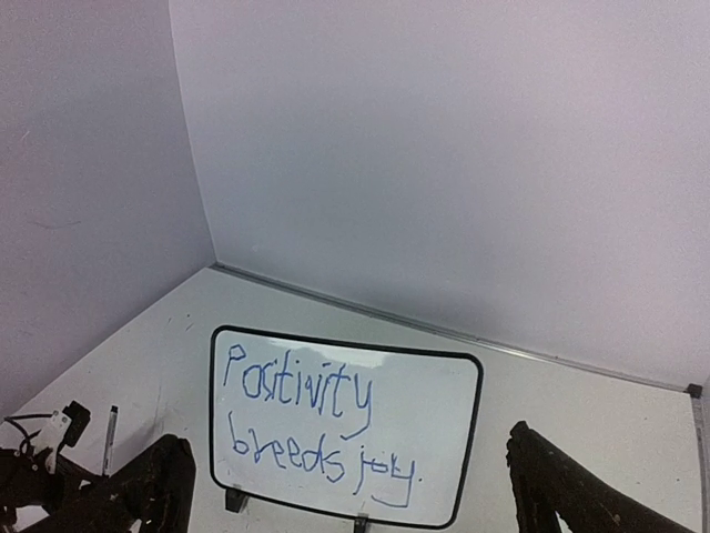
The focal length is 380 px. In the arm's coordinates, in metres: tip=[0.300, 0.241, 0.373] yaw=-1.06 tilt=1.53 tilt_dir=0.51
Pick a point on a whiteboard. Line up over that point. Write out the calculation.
Whiteboard: pixel (348, 430)
Where the gripper would land: below the picture
Gap right in the picture ~ -0.016 m
Gap up in the picture ~ 0.197 m
Picture right, in the arm's axes = (cos(yaw), sin(yaw)) = (cos(-1.06), sin(-1.06)) = (0.489, -0.872)
Picture up, in the arm's axes = (-sin(yaw), cos(yaw)) = (0.872, 0.489)
Move = gap right * picture right + gap up * picture up = -0.016 * (0.489, -0.872) + 0.197 * (0.872, 0.489) = (0.164, 0.110) m
Target = tip + move = (0.300, 0.241) + (0.164, 0.110) = (0.464, 0.351) m
Distance to move = sqrt(0.164**2 + 0.110**2) = 0.197 m
Lined up before moving (within 0.02 m)? 0.197 >= 0.02, so no
